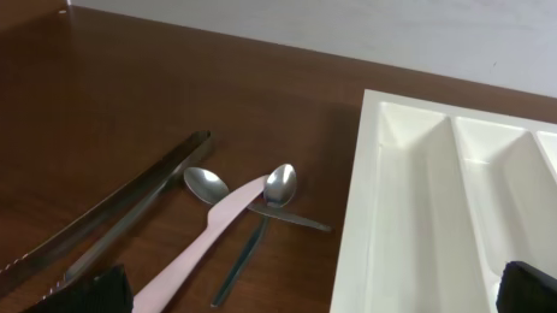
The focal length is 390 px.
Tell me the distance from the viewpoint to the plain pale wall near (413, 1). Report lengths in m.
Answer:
0.526 m.
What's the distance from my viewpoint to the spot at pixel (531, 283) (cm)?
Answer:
7.8 cm.
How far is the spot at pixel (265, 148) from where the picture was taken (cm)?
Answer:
40.2 cm.
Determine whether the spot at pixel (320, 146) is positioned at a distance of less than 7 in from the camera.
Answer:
No.
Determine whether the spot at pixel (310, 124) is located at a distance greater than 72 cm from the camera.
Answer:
No.
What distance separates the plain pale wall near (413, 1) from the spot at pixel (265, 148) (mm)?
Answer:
316 mm.
